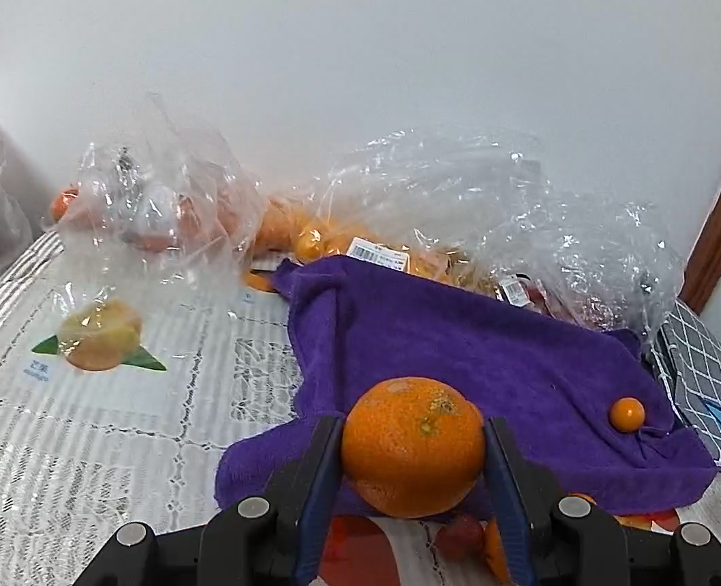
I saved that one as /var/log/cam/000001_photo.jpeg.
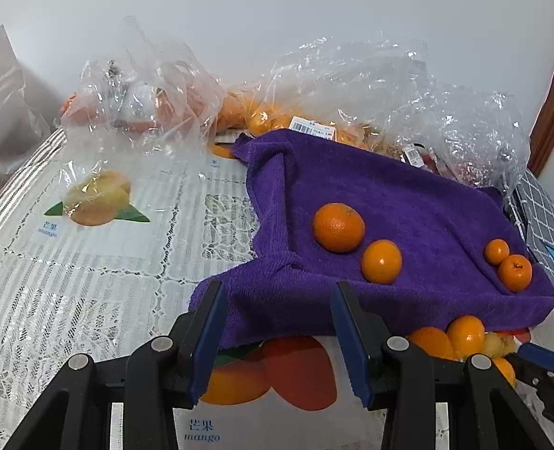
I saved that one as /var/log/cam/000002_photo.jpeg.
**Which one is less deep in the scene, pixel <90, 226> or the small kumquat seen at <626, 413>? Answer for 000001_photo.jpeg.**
Pixel <90, 226>, it seems.

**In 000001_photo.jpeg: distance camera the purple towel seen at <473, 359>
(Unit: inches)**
Estimated at 13.4 inches.

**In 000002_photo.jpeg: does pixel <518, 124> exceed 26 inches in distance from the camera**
No

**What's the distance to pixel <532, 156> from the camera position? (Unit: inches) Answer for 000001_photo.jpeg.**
19.6 inches, roughly.

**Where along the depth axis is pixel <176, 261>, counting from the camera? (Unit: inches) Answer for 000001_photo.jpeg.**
About 11.5 inches from the camera.

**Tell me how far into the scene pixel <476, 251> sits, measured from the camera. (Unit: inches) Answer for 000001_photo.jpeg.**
Depth: 17.8 inches.

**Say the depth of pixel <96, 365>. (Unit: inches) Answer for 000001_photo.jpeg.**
Its depth is about 8.2 inches.

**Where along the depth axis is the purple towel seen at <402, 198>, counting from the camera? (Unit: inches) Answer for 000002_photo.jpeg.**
It's roughly 12.9 inches from the lens.

